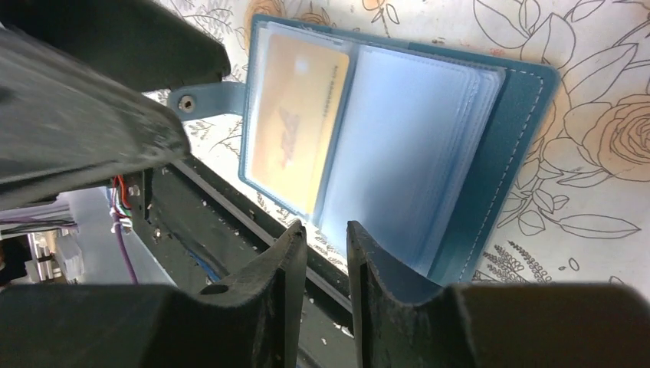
In this picture, how far from the camera is point (x=110, y=156)? Round it. 3 in.
Which is the more faraway one, point (x=539, y=62) or point (x=210, y=22)? Point (x=210, y=22).
What is the range offset of point (x=101, y=228) behind point (x=631, y=34)? Round it. 17 in.
